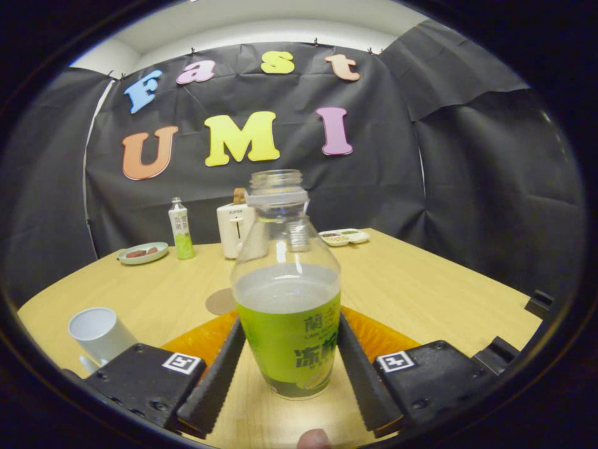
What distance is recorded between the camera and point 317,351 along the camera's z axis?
0.344 feet

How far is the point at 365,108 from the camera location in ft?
2.666

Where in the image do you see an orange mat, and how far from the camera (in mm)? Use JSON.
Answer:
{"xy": [199, 340], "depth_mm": 89}

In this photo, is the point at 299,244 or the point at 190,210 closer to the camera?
the point at 299,244

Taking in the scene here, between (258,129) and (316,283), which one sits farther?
(258,129)

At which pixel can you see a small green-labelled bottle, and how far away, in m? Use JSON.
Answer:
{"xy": [180, 228], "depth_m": 0.539}

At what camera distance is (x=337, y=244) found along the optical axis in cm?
60.4

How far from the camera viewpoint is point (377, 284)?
0.344m

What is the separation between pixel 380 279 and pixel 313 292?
31.1cm

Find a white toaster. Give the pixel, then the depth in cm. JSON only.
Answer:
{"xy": [235, 229], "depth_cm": 51.7}

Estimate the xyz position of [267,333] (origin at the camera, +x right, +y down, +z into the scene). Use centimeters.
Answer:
(-1.8, 7.4, 10.0)

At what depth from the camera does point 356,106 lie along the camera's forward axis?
0.812 m

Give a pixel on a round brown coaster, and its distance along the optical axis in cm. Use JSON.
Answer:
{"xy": [220, 302], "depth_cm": 29.9}

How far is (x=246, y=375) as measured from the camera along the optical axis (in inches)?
5.73

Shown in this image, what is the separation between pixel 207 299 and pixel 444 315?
390 millimetres

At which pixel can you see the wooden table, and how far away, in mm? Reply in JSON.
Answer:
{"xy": [417, 293], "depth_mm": 281}

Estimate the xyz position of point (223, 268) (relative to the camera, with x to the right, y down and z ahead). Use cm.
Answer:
(-19.1, 12.7, 47.2)

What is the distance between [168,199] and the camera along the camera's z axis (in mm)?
750

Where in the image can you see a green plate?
(142,252)

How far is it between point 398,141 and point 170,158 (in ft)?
3.569

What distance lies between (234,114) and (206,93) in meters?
0.238

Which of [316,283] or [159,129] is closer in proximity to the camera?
[316,283]

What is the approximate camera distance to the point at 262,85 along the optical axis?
75.6 cm
